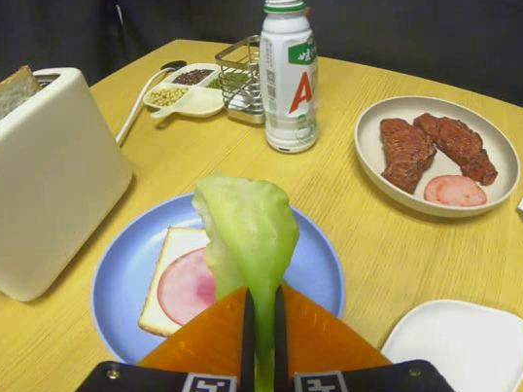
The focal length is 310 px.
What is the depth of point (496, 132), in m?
0.309
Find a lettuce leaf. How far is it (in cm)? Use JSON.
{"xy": [247, 232], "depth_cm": 15.2}
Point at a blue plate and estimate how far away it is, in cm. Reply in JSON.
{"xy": [117, 280], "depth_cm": 23.3}
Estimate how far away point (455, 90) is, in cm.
47.5
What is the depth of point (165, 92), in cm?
51.4
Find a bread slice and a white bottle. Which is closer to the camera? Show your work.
Bread slice: pixel (177, 241), depth ≈ 22.2 cm
White bottle: pixel (288, 82), depth ≈ 31.7 cm
Comparison: 22.2 < 31.7
Answer: bread slice
